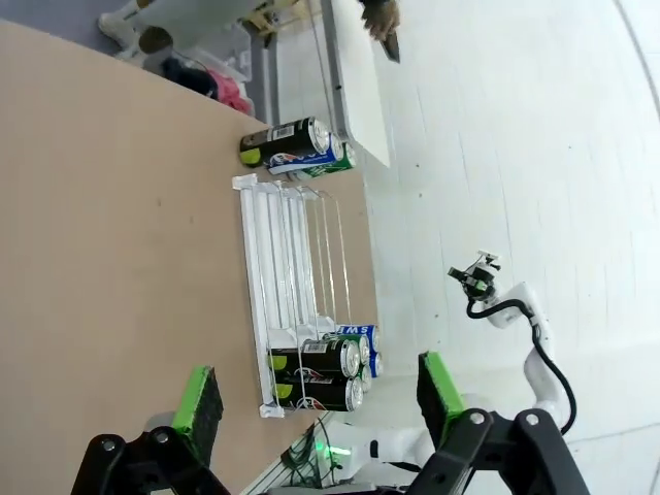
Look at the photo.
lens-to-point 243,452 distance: 0.50 m
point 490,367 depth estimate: 1.92 m
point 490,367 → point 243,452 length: 1.80 m
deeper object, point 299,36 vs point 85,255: point 299,36
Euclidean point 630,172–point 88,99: 2.35 m
